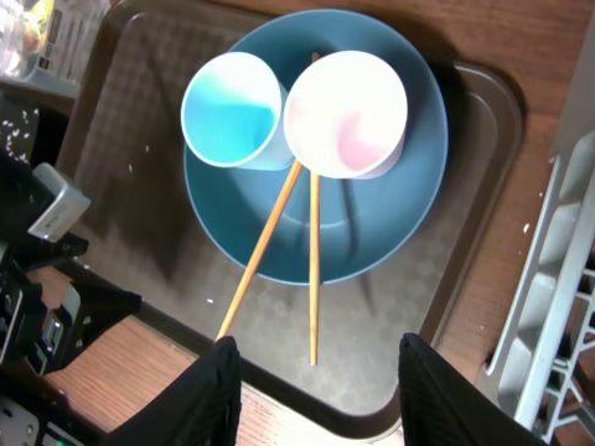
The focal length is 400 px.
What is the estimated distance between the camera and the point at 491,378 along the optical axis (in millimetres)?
255

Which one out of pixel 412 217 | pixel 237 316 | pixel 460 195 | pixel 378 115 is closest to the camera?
pixel 378 115

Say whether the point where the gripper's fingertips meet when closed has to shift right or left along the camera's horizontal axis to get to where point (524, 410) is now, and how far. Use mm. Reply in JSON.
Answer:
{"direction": "right", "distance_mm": 108}

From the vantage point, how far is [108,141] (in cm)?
41.7

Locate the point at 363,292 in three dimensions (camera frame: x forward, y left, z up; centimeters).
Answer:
(31.8, -5.3, -5.5)

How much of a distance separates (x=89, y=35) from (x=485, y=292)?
440mm

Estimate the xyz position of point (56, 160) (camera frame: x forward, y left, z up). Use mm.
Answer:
(446, 263, 69)

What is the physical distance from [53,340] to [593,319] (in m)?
0.363

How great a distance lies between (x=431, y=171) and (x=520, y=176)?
73mm

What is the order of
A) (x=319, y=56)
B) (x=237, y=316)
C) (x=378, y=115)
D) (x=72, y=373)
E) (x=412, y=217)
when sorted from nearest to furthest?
(x=378, y=115) < (x=412, y=217) < (x=319, y=56) < (x=237, y=316) < (x=72, y=373)

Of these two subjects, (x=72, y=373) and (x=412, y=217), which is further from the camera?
(x=72, y=373)

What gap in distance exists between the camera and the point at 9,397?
1.396ft

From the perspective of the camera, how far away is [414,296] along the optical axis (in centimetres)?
30.4

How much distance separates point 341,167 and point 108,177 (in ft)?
0.923

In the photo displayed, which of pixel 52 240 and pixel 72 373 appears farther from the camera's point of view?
pixel 72 373

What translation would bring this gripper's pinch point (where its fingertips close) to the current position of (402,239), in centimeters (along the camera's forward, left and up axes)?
(16.9, -6.6, 2.3)

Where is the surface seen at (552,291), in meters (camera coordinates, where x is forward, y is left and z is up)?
(0.193, -0.126, -0.034)

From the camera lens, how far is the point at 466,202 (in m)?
0.293

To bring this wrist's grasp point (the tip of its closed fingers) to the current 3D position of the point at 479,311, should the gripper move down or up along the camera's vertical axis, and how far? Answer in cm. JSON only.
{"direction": "down", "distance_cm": 3.0}

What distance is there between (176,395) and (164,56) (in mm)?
398

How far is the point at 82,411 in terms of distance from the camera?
42.1 centimetres

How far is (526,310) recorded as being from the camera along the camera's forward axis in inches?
8.96

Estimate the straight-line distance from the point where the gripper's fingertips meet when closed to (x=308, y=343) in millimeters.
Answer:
247

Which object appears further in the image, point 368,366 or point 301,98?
point 368,366

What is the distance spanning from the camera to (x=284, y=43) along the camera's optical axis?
314 mm

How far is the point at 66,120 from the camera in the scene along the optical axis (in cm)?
43.8

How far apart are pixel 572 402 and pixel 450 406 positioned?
26.8 cm
